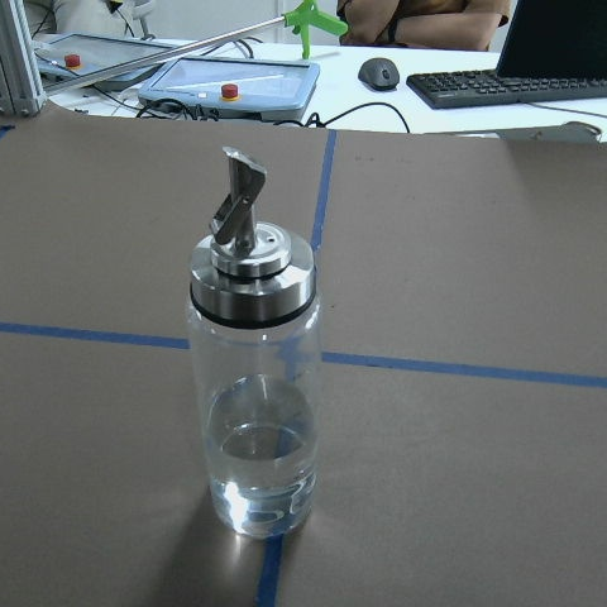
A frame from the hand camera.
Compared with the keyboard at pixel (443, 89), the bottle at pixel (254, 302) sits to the left in the photo.
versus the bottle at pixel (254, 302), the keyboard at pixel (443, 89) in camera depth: farther
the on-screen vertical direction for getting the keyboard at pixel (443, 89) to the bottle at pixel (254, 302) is down
